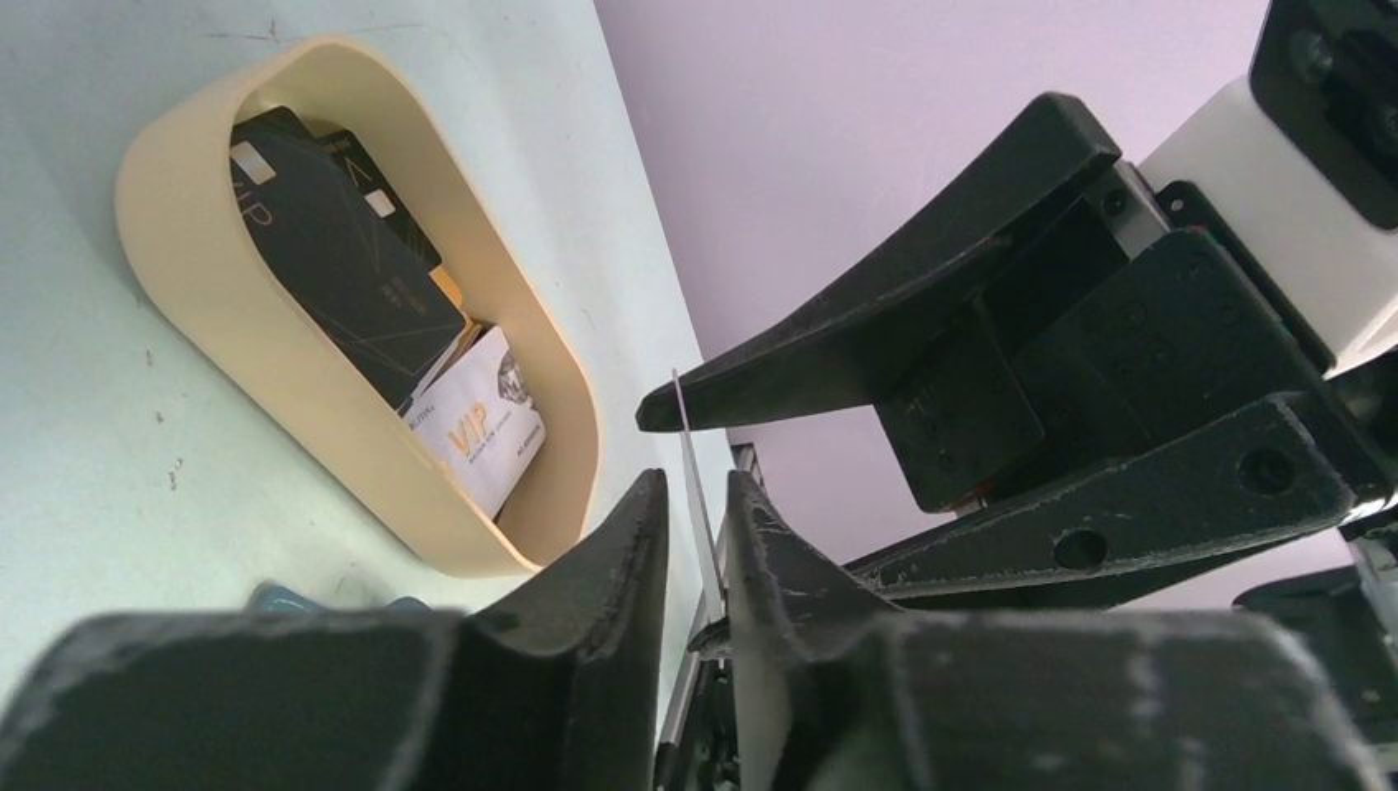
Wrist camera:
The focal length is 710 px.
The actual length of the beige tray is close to 6.5 inches.
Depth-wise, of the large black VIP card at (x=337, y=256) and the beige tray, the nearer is the beige tray.
